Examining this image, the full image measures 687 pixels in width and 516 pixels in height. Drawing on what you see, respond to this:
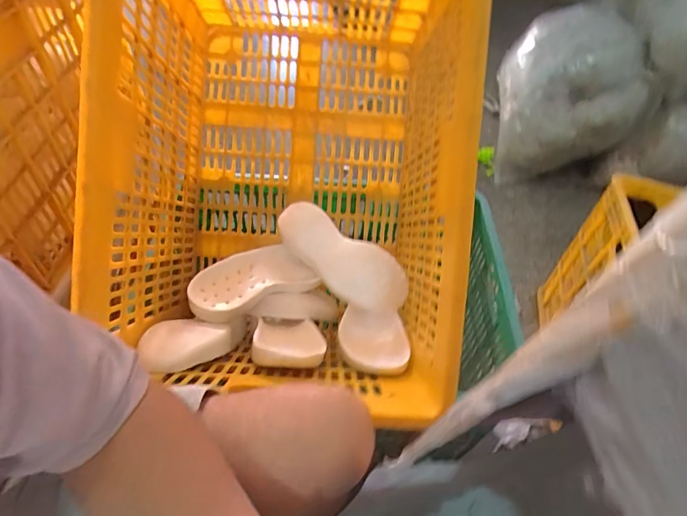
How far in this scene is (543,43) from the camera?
1.87m

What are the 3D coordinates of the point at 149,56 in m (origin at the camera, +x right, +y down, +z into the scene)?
(-0.287, -0.299, 0.637)

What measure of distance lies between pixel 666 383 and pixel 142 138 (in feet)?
2.23

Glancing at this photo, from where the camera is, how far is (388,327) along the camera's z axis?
779 mm

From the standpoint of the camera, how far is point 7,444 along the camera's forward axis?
23.1 cm

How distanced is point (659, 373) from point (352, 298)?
67.8 cm

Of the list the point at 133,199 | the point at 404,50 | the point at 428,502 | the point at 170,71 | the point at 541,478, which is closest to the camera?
the point at 541,478

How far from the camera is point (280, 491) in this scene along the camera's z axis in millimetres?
330

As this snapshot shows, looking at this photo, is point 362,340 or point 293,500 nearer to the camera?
point 293,500

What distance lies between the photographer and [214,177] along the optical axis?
0.90 m

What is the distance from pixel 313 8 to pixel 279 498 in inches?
32.09

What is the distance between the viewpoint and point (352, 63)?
0.93 metres

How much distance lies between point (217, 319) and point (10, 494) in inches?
17.10

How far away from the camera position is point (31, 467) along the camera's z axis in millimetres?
271

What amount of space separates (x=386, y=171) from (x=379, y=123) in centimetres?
10.3

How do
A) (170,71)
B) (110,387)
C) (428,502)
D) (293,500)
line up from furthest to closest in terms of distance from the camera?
(170,71), (428,502), (293,500), (110,387)

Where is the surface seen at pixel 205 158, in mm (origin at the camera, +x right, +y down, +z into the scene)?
(-288, -208, 897)

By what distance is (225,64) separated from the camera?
2.860 ft

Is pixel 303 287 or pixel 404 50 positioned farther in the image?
pixel 404 50

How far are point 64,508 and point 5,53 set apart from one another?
0.58 m

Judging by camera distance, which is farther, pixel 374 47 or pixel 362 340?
pixel 374 47

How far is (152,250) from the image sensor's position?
711mm

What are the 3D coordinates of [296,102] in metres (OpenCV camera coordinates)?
(-0.102, -0.338, 0.937)
